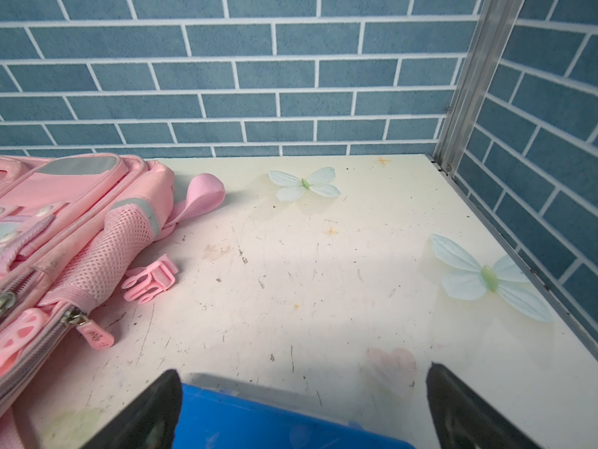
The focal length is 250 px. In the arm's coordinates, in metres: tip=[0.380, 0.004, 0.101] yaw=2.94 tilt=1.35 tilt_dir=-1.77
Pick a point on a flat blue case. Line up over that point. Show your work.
Flat blue case: at (265, 424)
Spot straight below the gripper: (299, 440)
Offset right in the image ≈ -0.020 m
Offset up in the image ≈ 0.007 m
Image right, in the arm's axes = (cos(yaw), sin(yaw)) = (cos(2.94), sin(2.94)) = (-0.980, 0.200)
Image up, in the arm's axes = (-sin(yaw), cos(yaw)) = (-0.200, -0.980)
Move = offset right × image right + offset up × image up = -0.020 × (-0.980, 0.200) + 0.007 × (-0.200, -0.980) = (0.018, -0.011) m
Target = tip + move = (0.380, 0.004) + (0.018, -0.011) = (0.398, -0.007) m
Distance to move = √(0.018² + (-0.011)²) = 0.021 m
Lined up already (within 0.02 m)? 0.021 ≥ 0.02, so no
